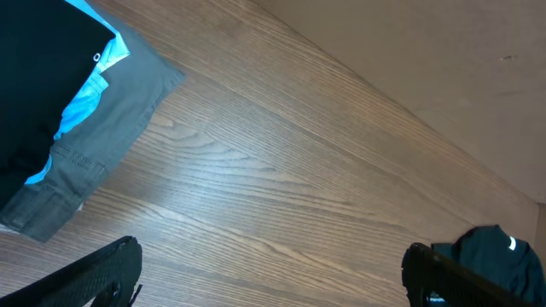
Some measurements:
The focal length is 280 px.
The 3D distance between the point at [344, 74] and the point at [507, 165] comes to 53.7 centimeters.
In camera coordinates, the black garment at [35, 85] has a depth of 25.1 centimeters.
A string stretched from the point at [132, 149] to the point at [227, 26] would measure 25.1 centimeters.
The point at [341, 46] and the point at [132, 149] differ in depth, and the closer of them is the point at [132, 149].
